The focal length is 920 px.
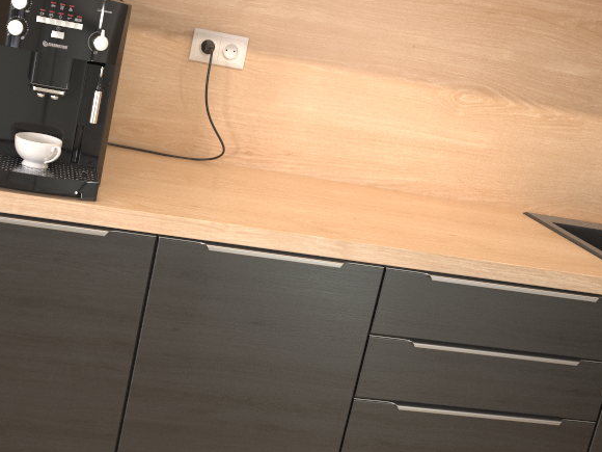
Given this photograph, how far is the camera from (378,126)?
254 cm

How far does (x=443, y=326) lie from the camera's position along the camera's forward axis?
6.85 ft

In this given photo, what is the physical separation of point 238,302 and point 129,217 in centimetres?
30

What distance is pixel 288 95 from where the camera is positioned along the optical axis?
2448mm

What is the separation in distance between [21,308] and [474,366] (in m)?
1.01

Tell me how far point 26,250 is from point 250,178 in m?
0.72

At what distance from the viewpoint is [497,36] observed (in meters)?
2.56

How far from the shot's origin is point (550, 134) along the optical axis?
2689 millimetres

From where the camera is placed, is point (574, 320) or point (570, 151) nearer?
point (574, 320)

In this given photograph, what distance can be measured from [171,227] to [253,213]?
226 mm

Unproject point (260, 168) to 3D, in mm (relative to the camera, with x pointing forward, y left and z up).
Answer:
(2489, 111, 155)

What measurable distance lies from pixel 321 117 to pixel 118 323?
0.89m

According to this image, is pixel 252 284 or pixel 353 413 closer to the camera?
pixel 252 284

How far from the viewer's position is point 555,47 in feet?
8.56

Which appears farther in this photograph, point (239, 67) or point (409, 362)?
point (239, 67)

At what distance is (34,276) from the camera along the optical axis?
181 cm

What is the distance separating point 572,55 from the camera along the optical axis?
8.64 ft

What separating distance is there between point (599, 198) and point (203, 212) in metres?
1.39

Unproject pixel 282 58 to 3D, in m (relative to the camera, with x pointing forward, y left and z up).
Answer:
(2.41, 0.05, 0.44)

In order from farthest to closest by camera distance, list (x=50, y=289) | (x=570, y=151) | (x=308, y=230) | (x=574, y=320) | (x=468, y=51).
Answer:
(x=570, y=151) → (x=468, y=51) → (x=574, y=320) → (x=308, y=230) → (x=50, y=289)

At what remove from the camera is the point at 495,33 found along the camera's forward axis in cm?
255

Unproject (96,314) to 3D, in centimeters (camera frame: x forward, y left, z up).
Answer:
(187, 42, -18)

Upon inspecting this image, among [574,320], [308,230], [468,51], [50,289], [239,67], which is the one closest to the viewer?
[50,289]
